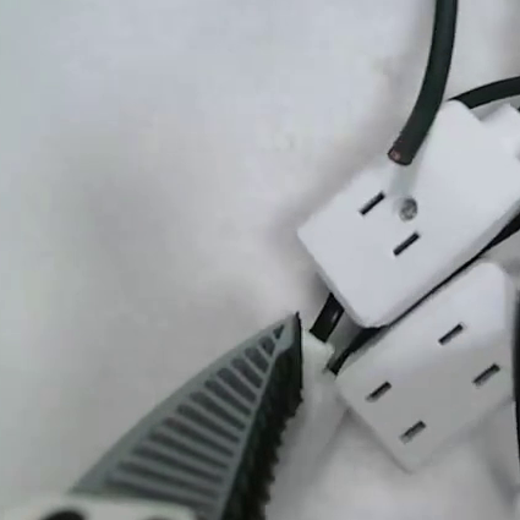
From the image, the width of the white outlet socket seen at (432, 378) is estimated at 1.2 inches.
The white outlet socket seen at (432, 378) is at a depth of 5.2 inches.
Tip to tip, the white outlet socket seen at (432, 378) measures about 1.8 inches.
